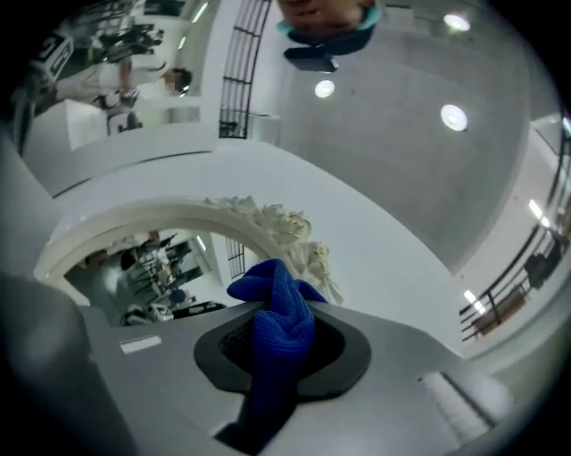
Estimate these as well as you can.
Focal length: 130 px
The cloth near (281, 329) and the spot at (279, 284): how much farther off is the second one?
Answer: 1.1 inches
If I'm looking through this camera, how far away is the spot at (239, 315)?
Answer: 2.8 inches
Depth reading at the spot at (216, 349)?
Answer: 1.6 inches
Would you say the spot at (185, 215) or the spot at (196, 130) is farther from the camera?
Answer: The spot at (196, 130)
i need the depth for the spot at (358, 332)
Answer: 2.1 inches
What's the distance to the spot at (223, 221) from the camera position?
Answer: 9.9 inches
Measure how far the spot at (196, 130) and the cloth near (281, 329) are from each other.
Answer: 52.2 inches
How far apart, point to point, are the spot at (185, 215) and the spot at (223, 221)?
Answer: 3.7 inches
